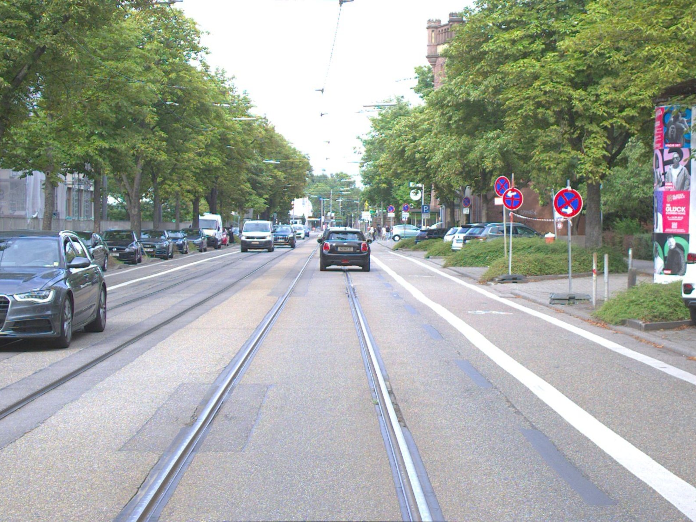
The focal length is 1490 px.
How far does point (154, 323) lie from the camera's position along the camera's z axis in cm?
2294

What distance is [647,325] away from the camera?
22.5 meters

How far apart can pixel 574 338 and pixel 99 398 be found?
992cm

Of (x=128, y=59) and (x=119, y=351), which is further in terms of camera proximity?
(x=128, y=59)

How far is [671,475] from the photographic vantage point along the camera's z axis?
934cm

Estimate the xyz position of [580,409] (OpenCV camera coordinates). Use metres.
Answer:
(1.99, 1.25, 12.74)

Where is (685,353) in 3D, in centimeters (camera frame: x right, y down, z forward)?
(431, 118, 1912)

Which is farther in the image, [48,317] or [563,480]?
[48,317]

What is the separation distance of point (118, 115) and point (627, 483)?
41.4 metres

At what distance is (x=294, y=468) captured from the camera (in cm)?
933

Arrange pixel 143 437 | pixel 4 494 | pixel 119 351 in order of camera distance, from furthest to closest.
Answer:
pixel 119 351, pixel 143 437, pixel 4 494

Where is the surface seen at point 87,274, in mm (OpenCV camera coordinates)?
(-3353, 169, 19105)

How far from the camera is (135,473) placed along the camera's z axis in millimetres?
9018

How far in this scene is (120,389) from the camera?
1362 cm

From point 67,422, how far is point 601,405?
464 cm

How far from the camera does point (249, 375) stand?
1538 cm

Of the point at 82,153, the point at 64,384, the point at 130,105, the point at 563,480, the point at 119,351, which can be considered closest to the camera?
the point at 563,480

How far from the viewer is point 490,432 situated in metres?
11.1

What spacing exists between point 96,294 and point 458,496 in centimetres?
1164

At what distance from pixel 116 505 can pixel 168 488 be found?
1.54ft

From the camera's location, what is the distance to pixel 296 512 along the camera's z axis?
7862 mm

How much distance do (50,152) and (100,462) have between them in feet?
124

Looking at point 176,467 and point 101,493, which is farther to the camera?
point 176,467
